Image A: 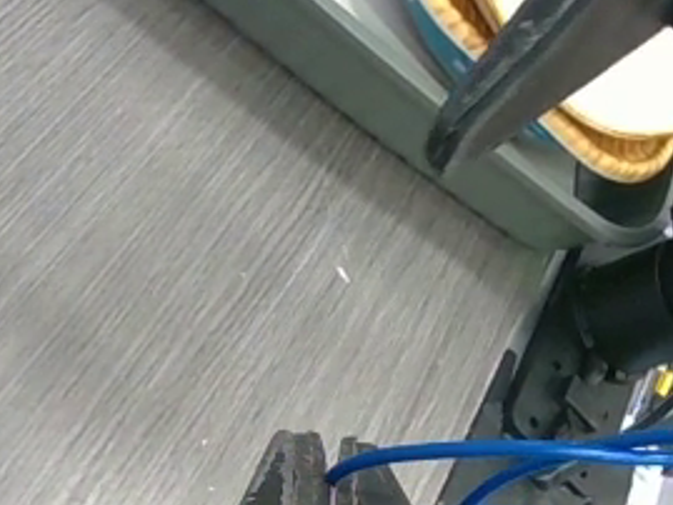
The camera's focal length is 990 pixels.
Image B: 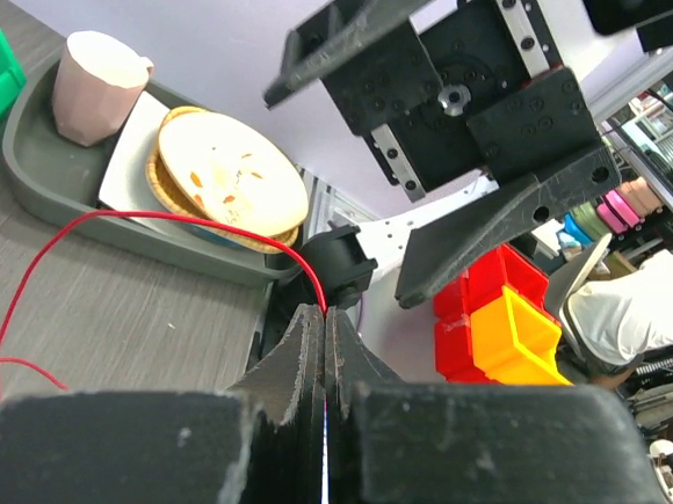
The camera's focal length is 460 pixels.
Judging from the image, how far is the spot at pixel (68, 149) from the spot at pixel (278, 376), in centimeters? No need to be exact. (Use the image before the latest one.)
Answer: 12 cm
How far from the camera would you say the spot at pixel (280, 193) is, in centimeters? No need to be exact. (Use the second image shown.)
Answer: 60 cm
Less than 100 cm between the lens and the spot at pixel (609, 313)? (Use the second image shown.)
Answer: no
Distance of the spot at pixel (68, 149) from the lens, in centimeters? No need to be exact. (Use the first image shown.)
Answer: 39 cm
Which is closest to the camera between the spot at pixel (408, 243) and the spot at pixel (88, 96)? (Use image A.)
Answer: the spot at pixel (88, 96)
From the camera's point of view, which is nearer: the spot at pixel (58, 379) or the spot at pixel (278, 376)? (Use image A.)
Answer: the spot at pixel (58, 379)
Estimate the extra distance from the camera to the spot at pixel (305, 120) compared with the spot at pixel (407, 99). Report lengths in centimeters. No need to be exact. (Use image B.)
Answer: 54 cm
